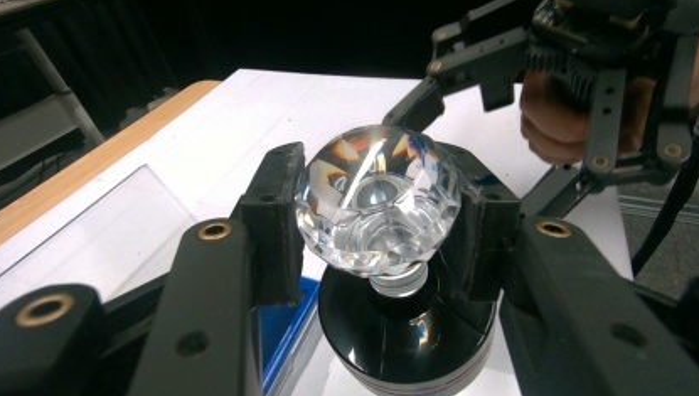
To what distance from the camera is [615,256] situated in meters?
0.247

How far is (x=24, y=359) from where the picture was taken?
4.8 centimetres

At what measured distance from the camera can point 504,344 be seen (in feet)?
0.690

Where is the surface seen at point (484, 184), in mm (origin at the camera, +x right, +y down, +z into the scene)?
(32, -3, 87)

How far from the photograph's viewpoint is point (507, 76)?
18.7cm

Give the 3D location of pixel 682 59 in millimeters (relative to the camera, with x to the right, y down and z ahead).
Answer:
(130, -54, 143)

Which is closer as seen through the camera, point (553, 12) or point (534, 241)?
point (534, 241)

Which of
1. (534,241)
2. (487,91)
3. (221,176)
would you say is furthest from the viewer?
(221,176)

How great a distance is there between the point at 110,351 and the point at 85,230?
0.175m

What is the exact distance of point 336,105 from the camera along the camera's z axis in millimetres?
454

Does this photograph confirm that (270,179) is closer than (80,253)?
Yes

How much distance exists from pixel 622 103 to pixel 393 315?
13.1 centimetres

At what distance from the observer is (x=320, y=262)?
274 millimetres

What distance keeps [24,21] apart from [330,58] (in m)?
1.049

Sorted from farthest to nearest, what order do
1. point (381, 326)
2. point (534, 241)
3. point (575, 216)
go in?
point (575, 216) → point (381, 326) → point (534, 241)

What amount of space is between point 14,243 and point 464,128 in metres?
0.444

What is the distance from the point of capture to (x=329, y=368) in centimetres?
21.3

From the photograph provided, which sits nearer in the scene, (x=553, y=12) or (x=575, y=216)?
(x=553, y=12)

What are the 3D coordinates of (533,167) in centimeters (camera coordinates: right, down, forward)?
(16.2, -2.7, 32.2)

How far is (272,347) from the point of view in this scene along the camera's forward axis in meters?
0.211

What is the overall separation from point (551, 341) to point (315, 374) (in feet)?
0.582

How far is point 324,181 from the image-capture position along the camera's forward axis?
0.309ft

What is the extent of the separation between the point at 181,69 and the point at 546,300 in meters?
1.501
